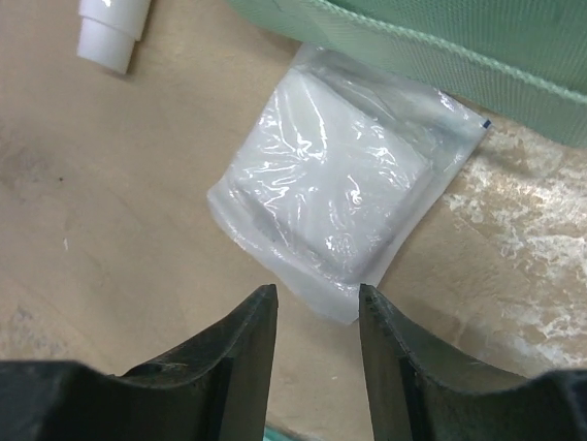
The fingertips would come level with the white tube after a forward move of 0.142 metres.
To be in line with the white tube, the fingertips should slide 0.106 metres left.
